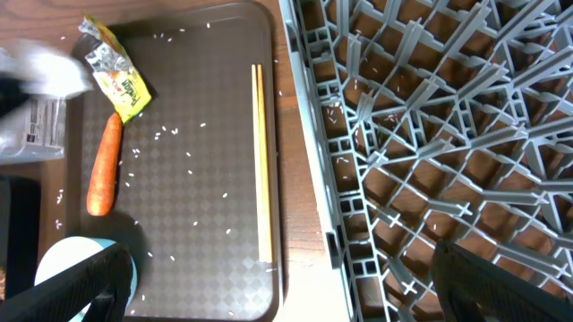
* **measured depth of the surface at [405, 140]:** 0.311 m
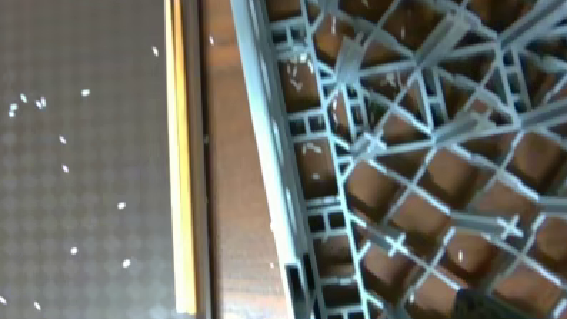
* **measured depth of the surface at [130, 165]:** 0.344 m
